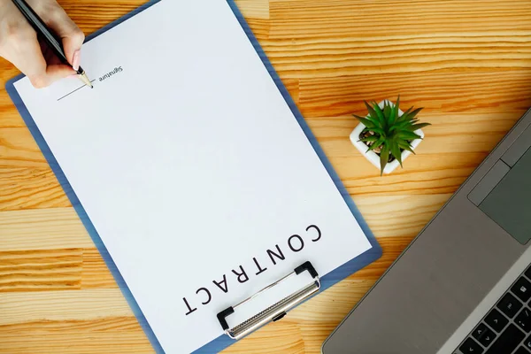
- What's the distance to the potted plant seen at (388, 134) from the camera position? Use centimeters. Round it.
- 57 cm or so.
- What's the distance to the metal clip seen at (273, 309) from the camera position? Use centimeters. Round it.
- 59 cm or so.
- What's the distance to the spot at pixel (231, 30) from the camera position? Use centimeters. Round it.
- 62 cm or so.
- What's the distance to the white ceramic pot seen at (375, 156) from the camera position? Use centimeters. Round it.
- 59 cm or so.
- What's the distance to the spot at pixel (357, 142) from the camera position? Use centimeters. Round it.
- 60 cm or so.
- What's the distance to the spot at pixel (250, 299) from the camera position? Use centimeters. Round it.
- 60 cm or so.
